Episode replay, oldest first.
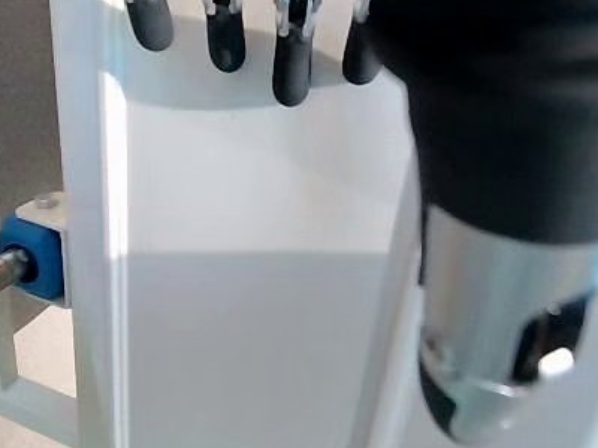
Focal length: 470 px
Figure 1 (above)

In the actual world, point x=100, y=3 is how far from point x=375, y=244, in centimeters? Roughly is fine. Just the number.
14
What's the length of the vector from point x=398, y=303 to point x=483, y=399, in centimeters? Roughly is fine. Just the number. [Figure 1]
10
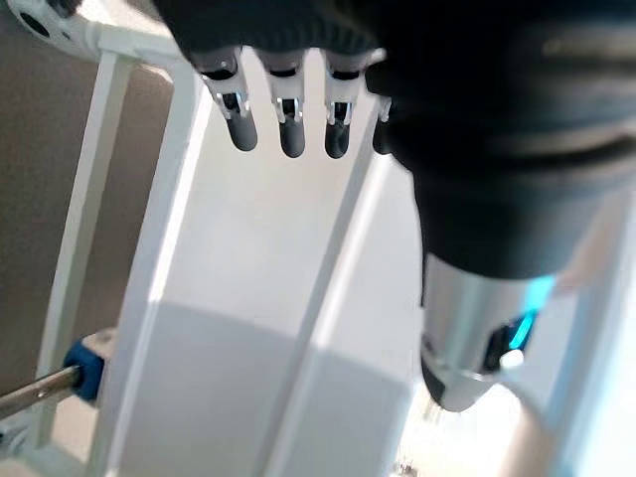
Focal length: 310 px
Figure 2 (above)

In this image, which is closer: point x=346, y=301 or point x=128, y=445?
point x=346, y=301
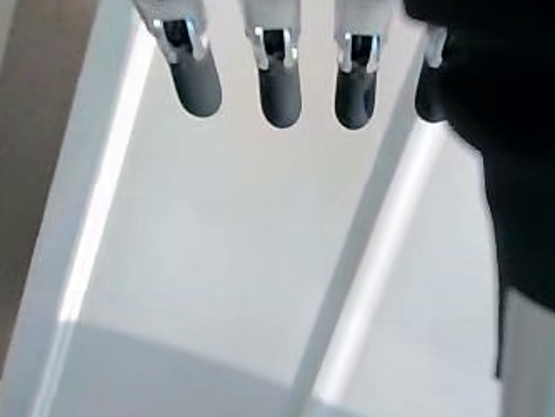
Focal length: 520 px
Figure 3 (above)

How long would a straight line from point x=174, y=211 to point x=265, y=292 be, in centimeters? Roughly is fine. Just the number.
6
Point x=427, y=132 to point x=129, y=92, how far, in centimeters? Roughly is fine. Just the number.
13
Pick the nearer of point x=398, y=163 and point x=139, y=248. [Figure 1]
point x=398, y=163
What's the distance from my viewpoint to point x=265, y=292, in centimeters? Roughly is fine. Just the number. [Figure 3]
22
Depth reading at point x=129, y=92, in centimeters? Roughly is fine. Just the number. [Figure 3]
25
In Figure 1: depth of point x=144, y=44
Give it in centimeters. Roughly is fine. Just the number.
17
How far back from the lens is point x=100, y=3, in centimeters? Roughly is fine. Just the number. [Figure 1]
18
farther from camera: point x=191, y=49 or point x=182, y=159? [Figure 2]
point x=182, y=159
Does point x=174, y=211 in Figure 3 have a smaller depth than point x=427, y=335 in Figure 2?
no
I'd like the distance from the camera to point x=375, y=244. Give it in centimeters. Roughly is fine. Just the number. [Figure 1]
17
